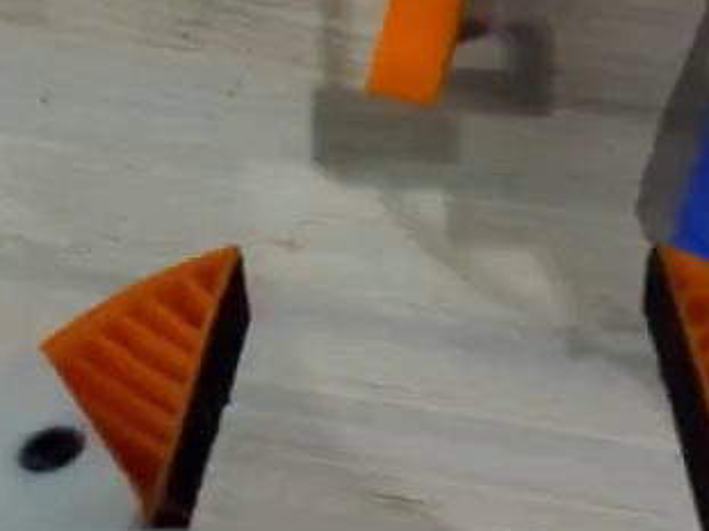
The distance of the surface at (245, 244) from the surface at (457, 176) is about 94 millimeters.
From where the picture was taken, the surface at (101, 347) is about 179 millimeters away.
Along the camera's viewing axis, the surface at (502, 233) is 331 millimeters out.
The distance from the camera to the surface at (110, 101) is 337 millimeters.
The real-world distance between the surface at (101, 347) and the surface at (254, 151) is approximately 169 millimeters.
